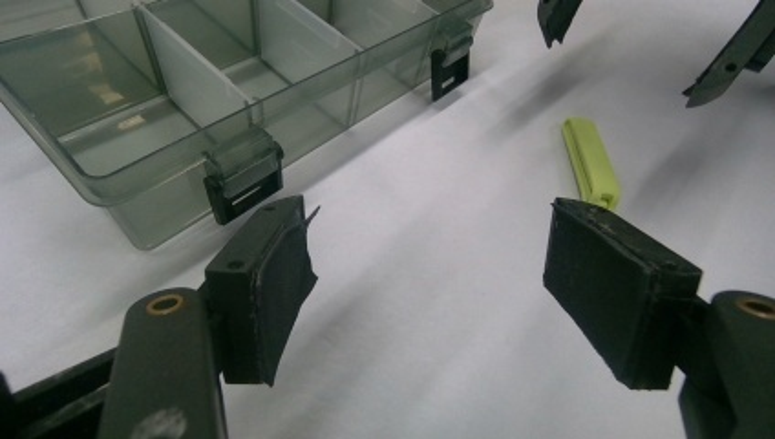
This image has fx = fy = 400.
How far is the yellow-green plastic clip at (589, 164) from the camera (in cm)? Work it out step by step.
True size ~ 1.6 cm
Edge pixels: (575, 168), (608, 159)
Apparent size = sqrt((608 - 575)**2 + (168 - 159)**2) = 34 px
Distance = focal length * true size / apparent size = 400 * 1.6 / 34 = 18.8 cm
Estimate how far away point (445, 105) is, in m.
0.204
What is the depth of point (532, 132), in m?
0.206
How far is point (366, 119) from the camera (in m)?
0.188
